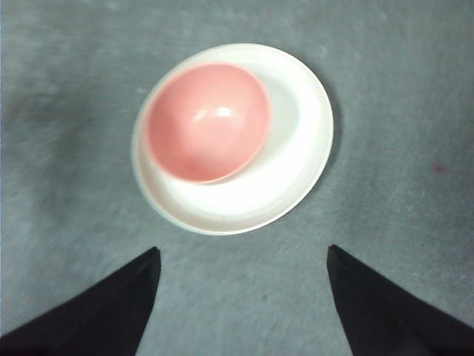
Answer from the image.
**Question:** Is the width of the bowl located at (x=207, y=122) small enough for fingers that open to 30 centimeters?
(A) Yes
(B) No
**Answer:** A

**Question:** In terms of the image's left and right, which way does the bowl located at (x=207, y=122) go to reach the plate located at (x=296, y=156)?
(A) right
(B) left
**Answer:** A

